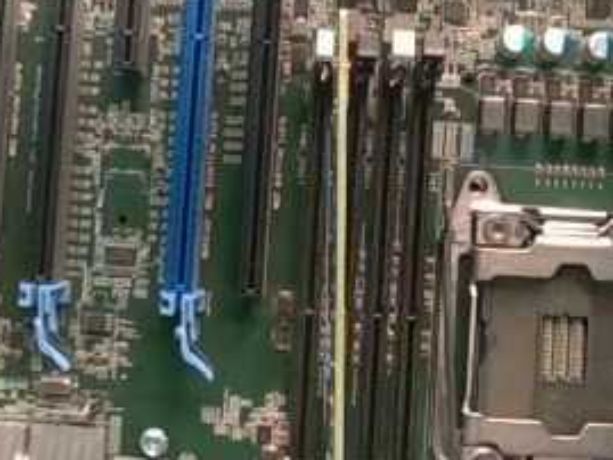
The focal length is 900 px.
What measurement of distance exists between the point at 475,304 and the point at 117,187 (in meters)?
0.114

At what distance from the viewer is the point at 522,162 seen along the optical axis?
0.279m

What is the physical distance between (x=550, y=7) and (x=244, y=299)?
132mm

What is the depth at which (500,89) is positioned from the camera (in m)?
0.278

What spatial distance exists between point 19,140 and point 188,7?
6.6 cm

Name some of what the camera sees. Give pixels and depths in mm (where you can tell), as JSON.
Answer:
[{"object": "ram", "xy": [340, 251]}, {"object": "empty CPU socket", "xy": [566, 338], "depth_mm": 280}]

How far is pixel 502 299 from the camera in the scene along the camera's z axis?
27.8 centimetres

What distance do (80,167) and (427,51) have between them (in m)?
0.111

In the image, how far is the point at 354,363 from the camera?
0.908 ft

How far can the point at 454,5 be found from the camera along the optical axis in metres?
0.276

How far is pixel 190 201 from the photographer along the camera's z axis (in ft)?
0.883

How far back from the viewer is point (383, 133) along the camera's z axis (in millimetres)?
275

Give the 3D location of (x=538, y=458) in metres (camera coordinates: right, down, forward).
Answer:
(0.070, 0.068, 0.278)

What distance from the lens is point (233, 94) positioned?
0.275m

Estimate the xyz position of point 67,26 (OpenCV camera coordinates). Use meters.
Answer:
(-0.072, -0.061, 0.264)
